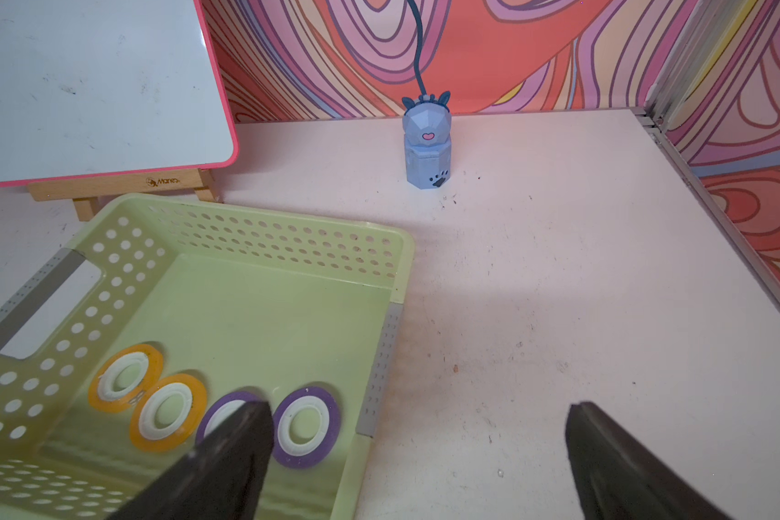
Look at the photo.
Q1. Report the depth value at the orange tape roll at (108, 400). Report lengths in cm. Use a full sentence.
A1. From where the picture was taken, the orange tape roll at (108, 400) is about 26.1 cm away.

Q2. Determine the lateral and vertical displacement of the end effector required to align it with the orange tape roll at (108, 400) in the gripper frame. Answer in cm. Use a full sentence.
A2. To center the orange tape roll at (108, 400) on the tool axis, the gripper moves 27.2 cm to the left and 14.0 cm down.

